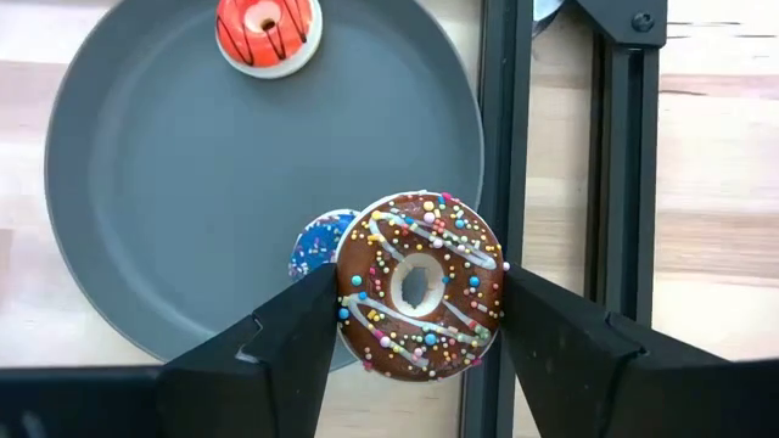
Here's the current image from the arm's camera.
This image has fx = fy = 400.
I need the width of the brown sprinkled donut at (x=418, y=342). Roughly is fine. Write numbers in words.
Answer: Four centimetres.
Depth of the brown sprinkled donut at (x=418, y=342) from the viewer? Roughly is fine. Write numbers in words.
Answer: Nine centimetres.
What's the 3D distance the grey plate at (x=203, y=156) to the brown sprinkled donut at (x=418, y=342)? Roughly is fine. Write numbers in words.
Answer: Fifteen centimetres.
